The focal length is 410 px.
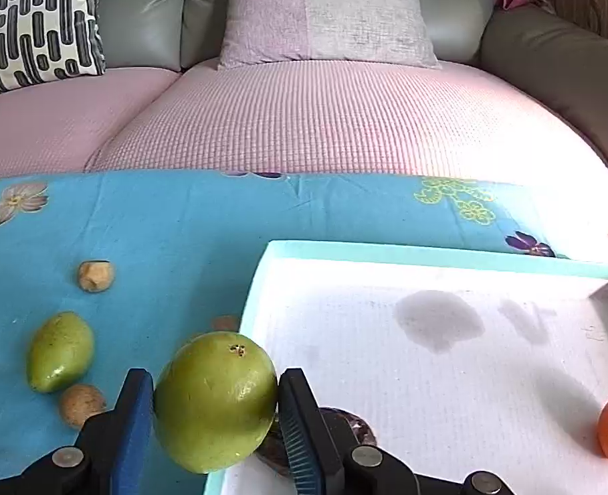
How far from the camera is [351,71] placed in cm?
62.7

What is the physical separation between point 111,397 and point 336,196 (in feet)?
0.789

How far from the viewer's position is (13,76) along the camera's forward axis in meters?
0.669

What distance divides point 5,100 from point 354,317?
2.700ft

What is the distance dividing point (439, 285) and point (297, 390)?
19.2 cm

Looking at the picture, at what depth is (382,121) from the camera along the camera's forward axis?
0.477 m

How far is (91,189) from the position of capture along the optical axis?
361mm

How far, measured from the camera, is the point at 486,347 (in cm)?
23.3

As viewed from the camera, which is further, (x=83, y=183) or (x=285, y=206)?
(x=83, y=183)

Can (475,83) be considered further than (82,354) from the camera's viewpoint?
Yes

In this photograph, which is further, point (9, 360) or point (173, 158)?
point (173, 158)

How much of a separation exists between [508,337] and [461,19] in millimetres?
848

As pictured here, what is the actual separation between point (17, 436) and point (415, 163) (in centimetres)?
43.7

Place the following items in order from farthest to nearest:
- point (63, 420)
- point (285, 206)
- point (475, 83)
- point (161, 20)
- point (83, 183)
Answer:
1. point (161, 20)
2. point (475, 83)
3. point (83, 183)
4. point (285, 206)
5. point (63, 420)

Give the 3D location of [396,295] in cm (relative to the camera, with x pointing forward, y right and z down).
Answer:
(26.5, 6.1, 3.0)

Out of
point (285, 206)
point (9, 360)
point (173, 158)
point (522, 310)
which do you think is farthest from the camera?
point (173, 158)

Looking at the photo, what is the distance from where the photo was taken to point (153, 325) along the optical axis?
0.241 metres

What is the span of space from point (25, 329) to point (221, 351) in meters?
0.202

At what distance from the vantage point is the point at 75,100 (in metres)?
0.614

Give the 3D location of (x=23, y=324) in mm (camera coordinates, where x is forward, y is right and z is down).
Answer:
(230, -191, 52)

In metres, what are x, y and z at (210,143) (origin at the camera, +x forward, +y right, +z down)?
(0.454, -0.104, -0.122)

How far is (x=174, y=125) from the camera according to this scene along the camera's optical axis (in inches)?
19.16

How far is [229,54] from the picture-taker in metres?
0.686
